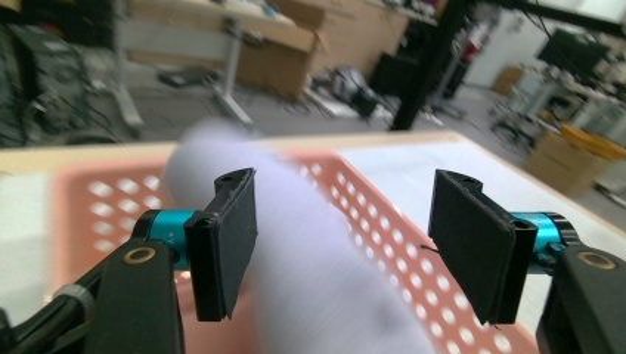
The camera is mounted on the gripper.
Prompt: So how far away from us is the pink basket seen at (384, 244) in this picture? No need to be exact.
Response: Approximately 25 cm

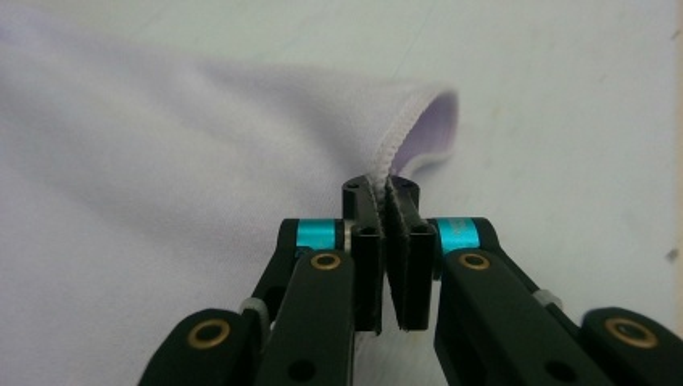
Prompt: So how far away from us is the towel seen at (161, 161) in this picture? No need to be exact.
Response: Approximately 18 cm

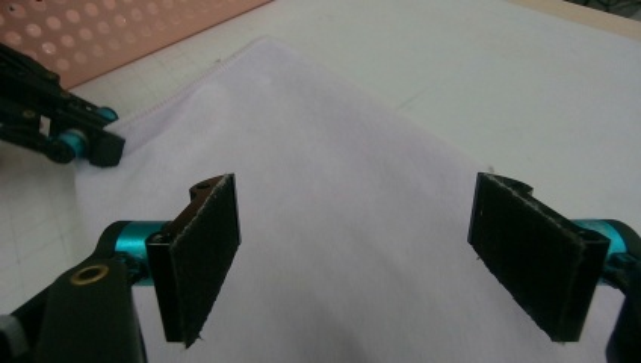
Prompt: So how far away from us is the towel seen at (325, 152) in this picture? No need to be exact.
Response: Approximately 22 cm

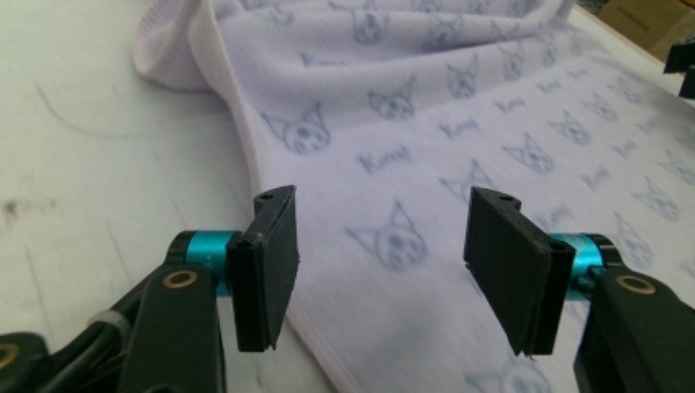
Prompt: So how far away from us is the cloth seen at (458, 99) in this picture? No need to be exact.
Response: Approximately 21 cm

